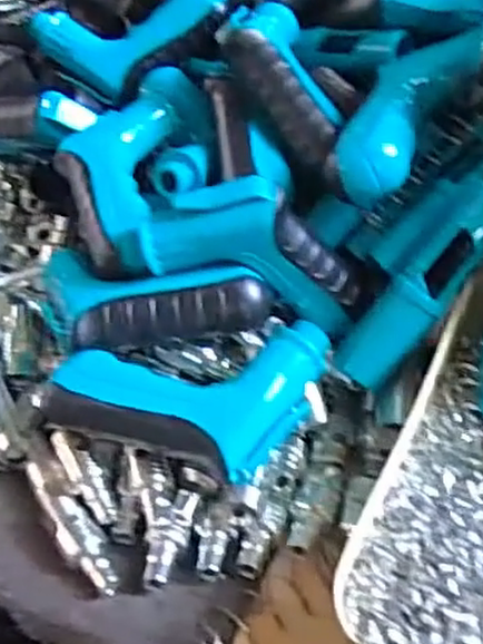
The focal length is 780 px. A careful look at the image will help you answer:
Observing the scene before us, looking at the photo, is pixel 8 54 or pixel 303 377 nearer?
pixel 303 377

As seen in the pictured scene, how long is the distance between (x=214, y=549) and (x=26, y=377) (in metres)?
0.16

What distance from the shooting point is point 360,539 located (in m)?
0.35

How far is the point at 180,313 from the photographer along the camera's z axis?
0.41 metres

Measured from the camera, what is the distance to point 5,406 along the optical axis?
43.1cm

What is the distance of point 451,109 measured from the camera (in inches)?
17.10

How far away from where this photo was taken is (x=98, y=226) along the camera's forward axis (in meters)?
0.44

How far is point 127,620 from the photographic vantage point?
37.7 centimetres

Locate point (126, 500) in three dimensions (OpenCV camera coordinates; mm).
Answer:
(-59, 92, 408)

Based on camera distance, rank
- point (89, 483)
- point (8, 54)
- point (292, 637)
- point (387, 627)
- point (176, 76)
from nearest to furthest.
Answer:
point (387, 627), point (292, 637), point (89, 483), point (176, 76), point (8, 54)

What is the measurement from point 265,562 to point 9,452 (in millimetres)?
148

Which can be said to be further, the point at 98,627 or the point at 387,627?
the point at 98,627

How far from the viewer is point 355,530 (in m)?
0.35

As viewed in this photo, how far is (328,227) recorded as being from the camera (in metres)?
0.46

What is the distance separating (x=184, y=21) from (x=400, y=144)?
0.23m

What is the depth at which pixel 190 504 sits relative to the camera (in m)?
0.39

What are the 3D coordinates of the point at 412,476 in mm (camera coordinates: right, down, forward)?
(78, 70, 363)

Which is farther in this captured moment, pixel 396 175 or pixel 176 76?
pixel 176 76

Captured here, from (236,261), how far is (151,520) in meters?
0.14

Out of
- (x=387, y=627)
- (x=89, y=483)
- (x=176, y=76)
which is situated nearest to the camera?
(x=387, y=627)

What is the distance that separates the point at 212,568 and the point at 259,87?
26.6 cm

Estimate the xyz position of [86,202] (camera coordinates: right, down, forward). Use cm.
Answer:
(-9.1, -7.0, 45.3)

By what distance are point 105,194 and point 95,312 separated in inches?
3.24
